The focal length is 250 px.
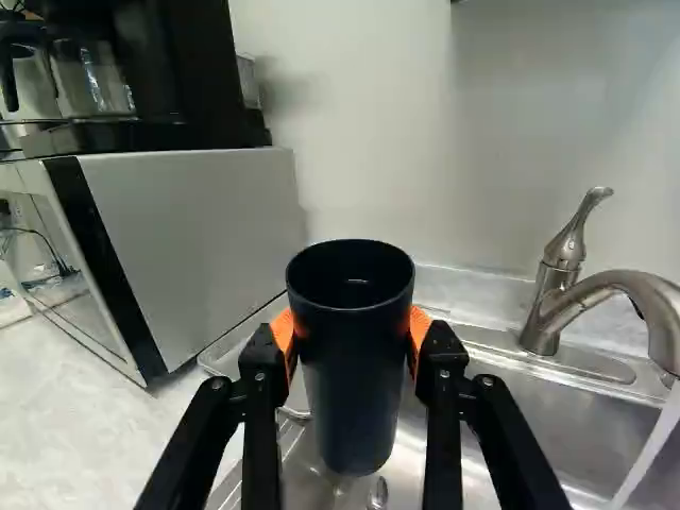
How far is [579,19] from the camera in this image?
32.7 centimetres

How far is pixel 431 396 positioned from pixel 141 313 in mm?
365

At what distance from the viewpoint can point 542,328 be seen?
0.37 meters

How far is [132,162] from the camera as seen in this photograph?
0.930 feet

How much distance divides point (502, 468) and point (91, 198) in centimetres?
39.1

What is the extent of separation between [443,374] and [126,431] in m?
0.42

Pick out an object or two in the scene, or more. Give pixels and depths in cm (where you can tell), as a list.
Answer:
- coffee maker (137, 64): 34.2 cm
- dark cup (354, 383)

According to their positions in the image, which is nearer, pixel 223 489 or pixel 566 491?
pixel 223 489

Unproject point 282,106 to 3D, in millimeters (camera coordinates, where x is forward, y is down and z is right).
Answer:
(566, -353, -151)

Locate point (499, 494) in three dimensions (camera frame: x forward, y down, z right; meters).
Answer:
(0.096, 0.089, 0.058)

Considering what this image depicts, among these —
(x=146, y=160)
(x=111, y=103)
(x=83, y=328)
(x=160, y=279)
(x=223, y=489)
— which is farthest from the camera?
(x=83, y=328)

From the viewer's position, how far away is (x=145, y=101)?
362 millimetres

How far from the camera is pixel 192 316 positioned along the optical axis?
383 millimetres

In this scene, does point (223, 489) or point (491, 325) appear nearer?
point (223, 489)

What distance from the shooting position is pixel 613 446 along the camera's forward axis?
358 mm

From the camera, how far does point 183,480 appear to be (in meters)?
0.08

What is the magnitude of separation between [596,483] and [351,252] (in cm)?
56.1

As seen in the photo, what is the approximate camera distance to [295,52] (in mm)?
509
